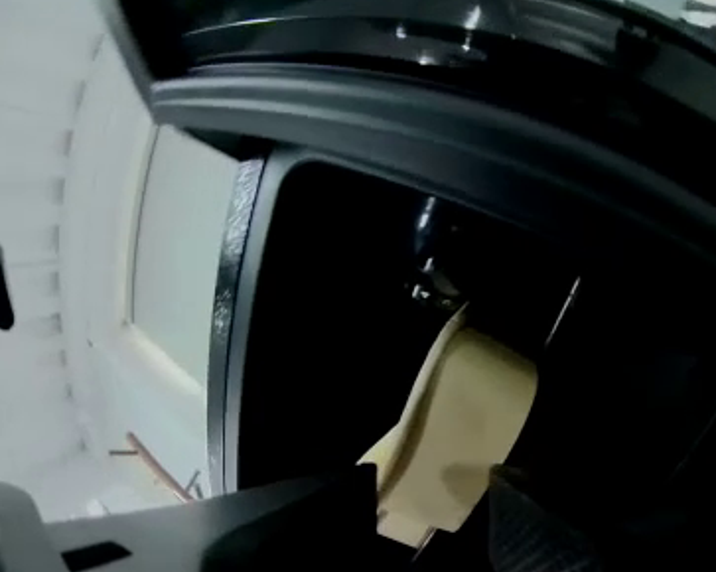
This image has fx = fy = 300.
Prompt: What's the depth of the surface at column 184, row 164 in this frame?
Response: Approximately 120cm.

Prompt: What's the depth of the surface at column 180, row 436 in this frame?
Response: Approximately 110cm.

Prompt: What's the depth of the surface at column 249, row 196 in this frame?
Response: Approximately 15cm.

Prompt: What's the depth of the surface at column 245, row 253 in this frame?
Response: Approximately 16cm.

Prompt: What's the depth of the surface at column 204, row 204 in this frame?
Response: Approximately 115cm.

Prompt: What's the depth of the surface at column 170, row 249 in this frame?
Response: Approximately 128cm.

